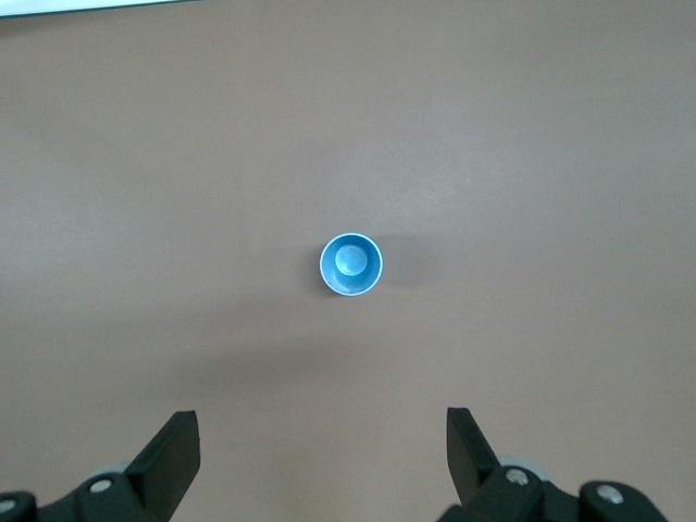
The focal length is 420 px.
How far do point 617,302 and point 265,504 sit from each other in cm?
62.7

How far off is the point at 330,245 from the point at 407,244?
12.0cm

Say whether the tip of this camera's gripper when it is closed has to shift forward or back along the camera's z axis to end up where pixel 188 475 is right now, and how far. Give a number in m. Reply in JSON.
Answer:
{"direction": "back", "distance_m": 0.022}

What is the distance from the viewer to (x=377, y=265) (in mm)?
590

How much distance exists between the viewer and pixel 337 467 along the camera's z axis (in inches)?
25.88

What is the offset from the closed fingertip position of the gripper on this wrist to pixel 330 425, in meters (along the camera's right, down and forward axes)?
(-0.021, 0.194, 0.488)

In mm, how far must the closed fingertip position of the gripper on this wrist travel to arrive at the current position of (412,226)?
490

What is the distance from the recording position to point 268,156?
2.048 ft

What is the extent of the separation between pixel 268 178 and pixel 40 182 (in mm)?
349

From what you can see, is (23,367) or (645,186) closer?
(645,186)

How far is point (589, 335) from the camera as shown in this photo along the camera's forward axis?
63.2 cm

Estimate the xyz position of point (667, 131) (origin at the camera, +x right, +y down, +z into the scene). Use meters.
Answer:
(0.461, -0.192, 0.607)

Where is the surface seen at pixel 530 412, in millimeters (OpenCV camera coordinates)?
(275, 230, 642)

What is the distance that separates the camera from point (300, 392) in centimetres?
64.9

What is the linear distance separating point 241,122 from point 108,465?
58.1 centimetres

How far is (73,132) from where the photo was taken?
2.059 ft

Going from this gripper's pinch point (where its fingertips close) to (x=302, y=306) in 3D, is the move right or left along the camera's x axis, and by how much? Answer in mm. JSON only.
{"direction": "left", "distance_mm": 62}

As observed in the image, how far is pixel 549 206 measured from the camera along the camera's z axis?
0.62 metres

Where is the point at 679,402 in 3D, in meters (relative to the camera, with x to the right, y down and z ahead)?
(0.501, 0.214, 0.636)

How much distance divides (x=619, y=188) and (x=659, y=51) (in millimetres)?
201

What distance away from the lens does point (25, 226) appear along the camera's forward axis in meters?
0.64

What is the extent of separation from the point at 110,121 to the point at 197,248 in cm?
23.0

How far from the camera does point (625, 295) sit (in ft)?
2.05
